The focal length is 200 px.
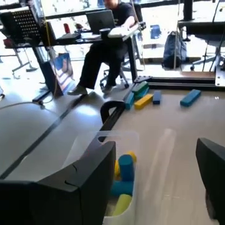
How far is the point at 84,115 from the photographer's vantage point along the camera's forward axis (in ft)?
7.868

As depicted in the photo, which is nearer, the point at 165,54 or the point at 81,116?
the point at 81,116

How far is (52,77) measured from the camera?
9.404 feet

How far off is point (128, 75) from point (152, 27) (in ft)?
3.272

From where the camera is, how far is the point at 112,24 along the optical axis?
7.062 ft

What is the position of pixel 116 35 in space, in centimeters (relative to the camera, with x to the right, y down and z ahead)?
(4.1, -71.7, 190.3)

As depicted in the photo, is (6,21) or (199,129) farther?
(6,21)

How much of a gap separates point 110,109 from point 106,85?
2068 mm

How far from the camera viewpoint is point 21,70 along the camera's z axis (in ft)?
13.395

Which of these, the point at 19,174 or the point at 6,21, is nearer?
the point at 19,174

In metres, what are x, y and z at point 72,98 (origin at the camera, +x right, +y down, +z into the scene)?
(-0.546, -0.193, 2.847)

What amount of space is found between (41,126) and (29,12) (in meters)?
1.204

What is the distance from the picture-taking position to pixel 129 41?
2191mm

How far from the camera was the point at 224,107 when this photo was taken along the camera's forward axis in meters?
0.574

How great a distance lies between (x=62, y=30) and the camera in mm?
2455

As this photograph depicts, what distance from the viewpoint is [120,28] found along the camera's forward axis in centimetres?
201.0

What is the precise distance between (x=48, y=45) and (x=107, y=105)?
1.878 meters
